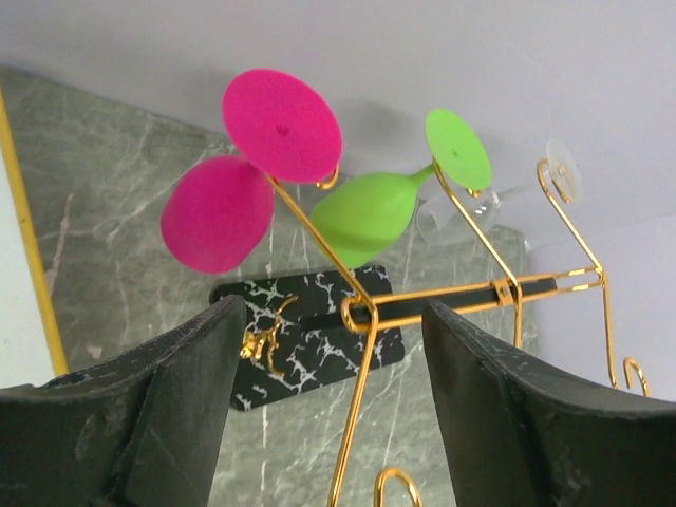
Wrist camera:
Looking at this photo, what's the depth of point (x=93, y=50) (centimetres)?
It's roughly 39.1 cm from the lens.
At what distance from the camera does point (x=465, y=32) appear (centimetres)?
36.9 cm.
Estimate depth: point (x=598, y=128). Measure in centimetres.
Roughly 50.3 cm.
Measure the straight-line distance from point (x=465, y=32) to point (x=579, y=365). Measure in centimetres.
About 70.1 cm apart.
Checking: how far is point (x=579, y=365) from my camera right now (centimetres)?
80.3 cm or so.
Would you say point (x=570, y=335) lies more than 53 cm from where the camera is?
Yes.
